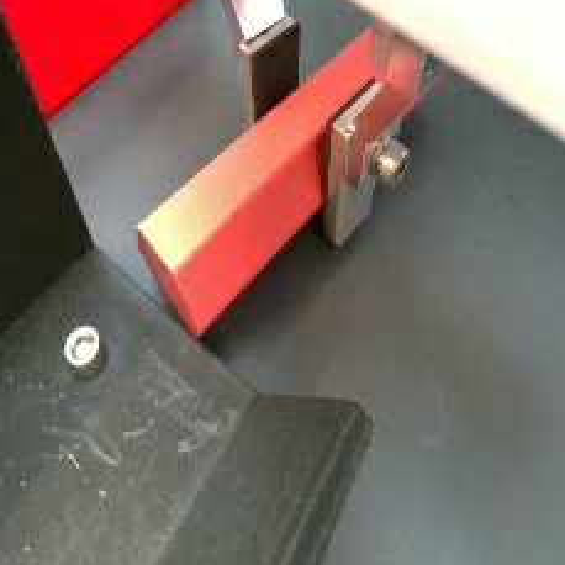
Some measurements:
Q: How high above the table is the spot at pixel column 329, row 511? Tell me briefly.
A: Its height is 0.036 meters.
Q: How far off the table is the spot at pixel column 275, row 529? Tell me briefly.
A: Its height is 0.033 meters.
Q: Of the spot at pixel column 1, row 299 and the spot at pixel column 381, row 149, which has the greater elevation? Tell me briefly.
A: The spot at pixel column 381, row 149 is higher.
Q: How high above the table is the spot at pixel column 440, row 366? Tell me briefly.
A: Its height is 0.000 meters.
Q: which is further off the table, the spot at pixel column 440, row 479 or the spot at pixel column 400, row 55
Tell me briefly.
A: It's the spot at pixel column 400, row 55.
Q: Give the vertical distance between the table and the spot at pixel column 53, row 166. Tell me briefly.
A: Its height is 0.035 meters.
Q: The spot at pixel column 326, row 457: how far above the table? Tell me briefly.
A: It's 0.037 meters up.
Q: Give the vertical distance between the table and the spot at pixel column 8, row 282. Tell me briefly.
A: It's 0.018 meters up.
